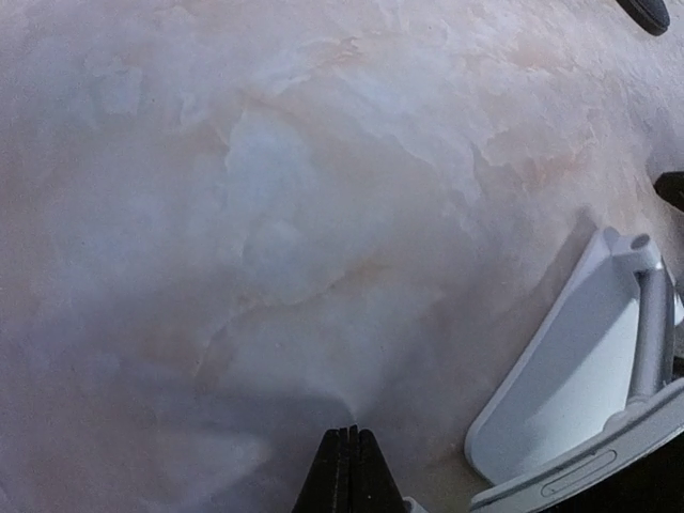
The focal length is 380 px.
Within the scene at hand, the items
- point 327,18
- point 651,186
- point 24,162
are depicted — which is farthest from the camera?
point 651,186

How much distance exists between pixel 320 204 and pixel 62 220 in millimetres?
74

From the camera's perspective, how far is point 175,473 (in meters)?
0.084

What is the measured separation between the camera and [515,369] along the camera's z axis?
0.114 meters

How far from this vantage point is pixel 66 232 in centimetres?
8.4

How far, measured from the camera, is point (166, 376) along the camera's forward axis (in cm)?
8.7

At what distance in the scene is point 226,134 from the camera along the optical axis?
0.326ft

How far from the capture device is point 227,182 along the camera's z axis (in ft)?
0.322

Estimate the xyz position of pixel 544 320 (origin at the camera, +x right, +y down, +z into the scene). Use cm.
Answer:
(7.3, 2.3, 12.2)

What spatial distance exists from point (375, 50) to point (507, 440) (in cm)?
13.9

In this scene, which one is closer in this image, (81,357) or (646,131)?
(81,357)

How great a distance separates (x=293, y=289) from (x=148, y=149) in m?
0.057

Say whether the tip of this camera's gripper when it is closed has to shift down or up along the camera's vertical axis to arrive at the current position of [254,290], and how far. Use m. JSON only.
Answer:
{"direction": "up", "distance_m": 0.042}

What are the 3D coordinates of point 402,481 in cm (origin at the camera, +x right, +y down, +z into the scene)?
(1.8, 6.8, 10.1)

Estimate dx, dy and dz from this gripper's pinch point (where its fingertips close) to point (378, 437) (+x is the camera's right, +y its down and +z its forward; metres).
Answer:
(0.009, 0.001, 0.006)

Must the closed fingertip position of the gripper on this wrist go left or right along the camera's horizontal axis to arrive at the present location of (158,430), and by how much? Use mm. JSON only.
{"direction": "left", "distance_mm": 50}

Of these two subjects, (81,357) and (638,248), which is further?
(638,248)

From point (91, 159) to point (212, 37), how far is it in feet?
0.175

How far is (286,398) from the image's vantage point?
0.095 metres

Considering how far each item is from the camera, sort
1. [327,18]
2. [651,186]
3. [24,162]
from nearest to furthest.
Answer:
1. [24,162]
2. [327,18]
3. [651,186]

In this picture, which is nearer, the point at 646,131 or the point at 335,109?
the point at 335,109

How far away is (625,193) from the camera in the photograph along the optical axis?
5.81 inches

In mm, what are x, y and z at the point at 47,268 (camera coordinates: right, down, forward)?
(-81, 3, 81)

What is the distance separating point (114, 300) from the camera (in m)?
0.086

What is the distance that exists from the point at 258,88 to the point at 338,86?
2.5 centimetres

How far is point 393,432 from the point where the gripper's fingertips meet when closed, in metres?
0.016
